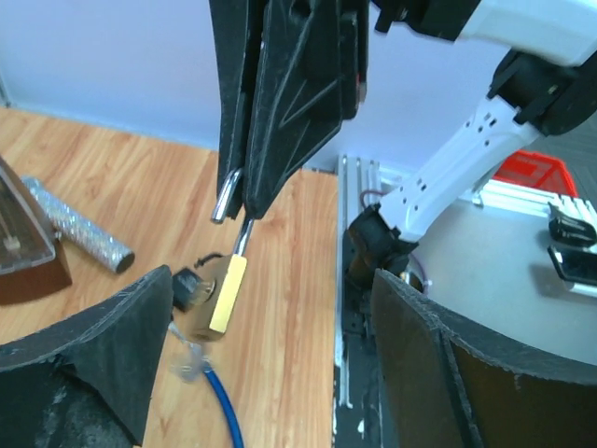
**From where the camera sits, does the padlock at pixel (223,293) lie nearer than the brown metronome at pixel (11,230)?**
yes

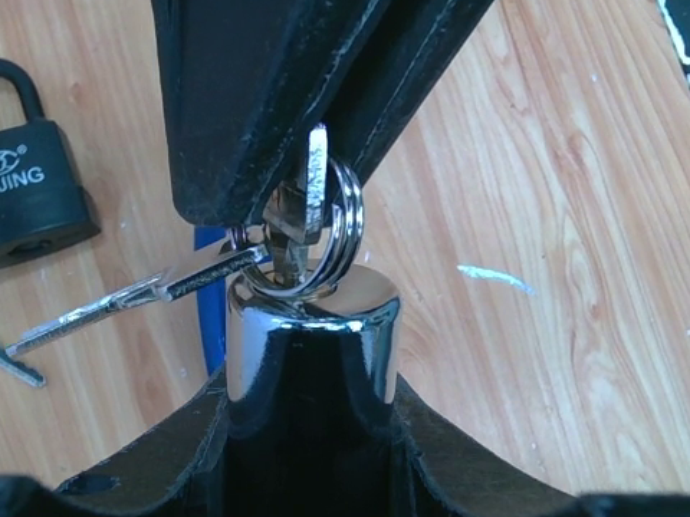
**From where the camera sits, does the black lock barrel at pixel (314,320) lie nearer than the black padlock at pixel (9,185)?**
yes

